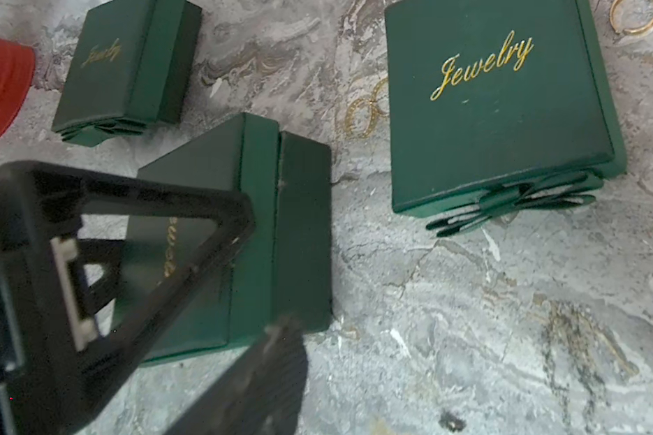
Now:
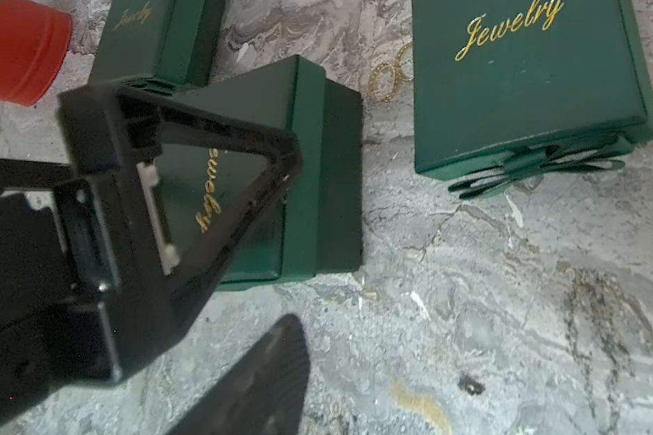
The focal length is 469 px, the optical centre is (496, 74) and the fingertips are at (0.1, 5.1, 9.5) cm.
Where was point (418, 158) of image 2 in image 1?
[395, 195]
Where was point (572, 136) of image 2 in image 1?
[544, 174]
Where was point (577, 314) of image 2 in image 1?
[554, 346]
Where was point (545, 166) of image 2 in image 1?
[520, 203]
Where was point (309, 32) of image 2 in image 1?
[284, 67]
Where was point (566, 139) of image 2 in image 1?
[538, 177]
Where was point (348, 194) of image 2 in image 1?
[306, 250]
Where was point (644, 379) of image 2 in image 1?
[620, 408]
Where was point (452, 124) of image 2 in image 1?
[428, 164]
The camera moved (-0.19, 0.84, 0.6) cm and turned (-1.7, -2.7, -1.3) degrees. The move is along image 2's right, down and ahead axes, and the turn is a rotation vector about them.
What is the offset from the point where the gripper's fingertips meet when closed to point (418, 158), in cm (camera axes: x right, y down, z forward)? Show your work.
Match in image 1: (395, 195)
Lens distortion: small, but non-square pixels can throw off triangulation
Depth by eye ≈ 17.5 cm
Right of the camera ≈ -2.9 cm
Down from the camera ≈ 2.9 cm
Offset = (right, down, depth) - fingertips = (-2.9, 2.9, 17.5) - (0.1, 5.1, 9.5) = (-3.0, -2.2, 8.0) cm
Between the fingers? no
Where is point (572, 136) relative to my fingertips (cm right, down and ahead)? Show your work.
Match in image 1: (544, 174)
Lens distortion: small, but non-square pixels can throw off triangulation
Depth by eye ≈ 15.1 cm
Right of the camera = (x - centre x) × depth / focal length = (572 - 496) × 15.1 / 469 = 2.4 cm
Down from the camera = (y - centre y) × depth / focal length = (136 - 74) × 15.1 / 469 = 2.0 cm
Offset = (right, down, depth) - fingertips = (2.4, 2.0, 15.1) - (0.1, 5.1, 9.5) = (2.3, -3.1, 5.6) cm
Between the fingers? no
